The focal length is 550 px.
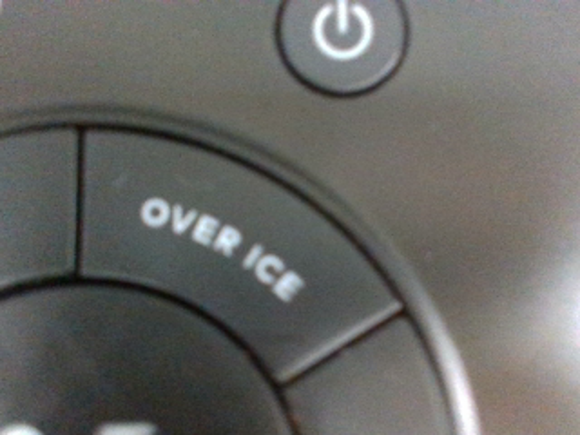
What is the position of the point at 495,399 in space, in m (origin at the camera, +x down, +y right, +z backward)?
(0.016, 0.018, -0.050)

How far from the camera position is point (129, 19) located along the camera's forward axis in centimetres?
5.1

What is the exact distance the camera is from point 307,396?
0.05 metres

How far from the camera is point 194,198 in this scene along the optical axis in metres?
0.05

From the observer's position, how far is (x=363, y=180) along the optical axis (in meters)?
0.05

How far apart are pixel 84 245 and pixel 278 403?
22mm

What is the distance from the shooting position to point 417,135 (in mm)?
52

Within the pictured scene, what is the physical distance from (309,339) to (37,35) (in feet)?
0.12

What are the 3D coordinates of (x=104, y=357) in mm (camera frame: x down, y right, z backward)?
(12, -17, -48)

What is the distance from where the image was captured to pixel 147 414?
0.156ft

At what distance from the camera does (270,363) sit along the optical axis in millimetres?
48

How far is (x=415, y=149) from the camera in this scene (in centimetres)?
5.1

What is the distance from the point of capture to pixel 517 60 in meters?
0.05

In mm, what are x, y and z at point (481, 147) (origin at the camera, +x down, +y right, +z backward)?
(-6, 17, -52)

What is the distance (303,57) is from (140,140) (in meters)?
0.02

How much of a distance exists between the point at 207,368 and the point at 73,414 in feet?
0.04
